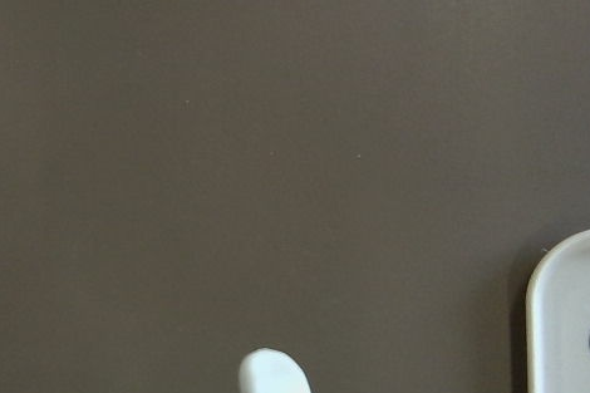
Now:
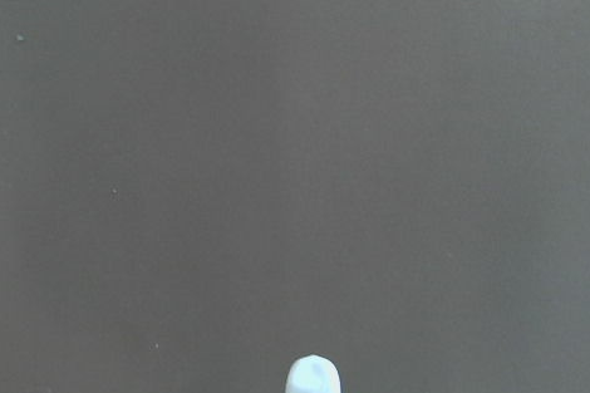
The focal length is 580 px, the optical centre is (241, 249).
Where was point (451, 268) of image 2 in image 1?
[181, 338]
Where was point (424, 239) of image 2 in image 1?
[162, 314]
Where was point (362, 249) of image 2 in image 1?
[116, 322]
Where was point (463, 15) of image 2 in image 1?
[193, 134]
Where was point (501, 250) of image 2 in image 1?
[218, 324]
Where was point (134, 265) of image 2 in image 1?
out of view
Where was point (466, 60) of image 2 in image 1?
[194, 171]
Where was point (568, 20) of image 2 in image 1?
[269, 141]
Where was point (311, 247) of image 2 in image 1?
[78, 320]
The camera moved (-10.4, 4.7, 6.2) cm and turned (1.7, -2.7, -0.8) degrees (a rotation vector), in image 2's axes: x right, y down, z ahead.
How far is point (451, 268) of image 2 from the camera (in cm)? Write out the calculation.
Same point in image 1: (181, 338)
Lens distortion: small
Corrected for the turn = (181, 338) rotated by (-1.7, 2.7, 0.8) degrees = (207, 355)
Disparity in x = 207 − 451 = -244 px
Pixels from centre = 207 − 241 = -34 px
Depth = (focal length × move right − pixels from centre × move ahead) ÷ disparity = (580 × (-10.4) − (-34) × 6.2) ÷ (-244) = (-6032 − (-210.8)) ÷ (-244) = -5821.2 ÷ (-244) = 23.9 cm
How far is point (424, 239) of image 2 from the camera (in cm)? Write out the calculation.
Same point in image 1: (162, 314)
Lens distortion: small
Corrected for the turn = (162, 314) rotated by (-1.7, 2.7, 0.8) degrees = (188, 330)
Disparity in x = 188 − 424 = -236 px
Pixels from centre = 188 − 241 = -53 px
Depth = (focal length × move right − pixels from centre × move ahead) ÷ disparity = (580 × (-10.4) − (-53) × 6.2) ÷ (-236) = (-6032 − (-328.6)) ÷ (-236) = -5703.4 ÷ (-236) = 24.2 cm
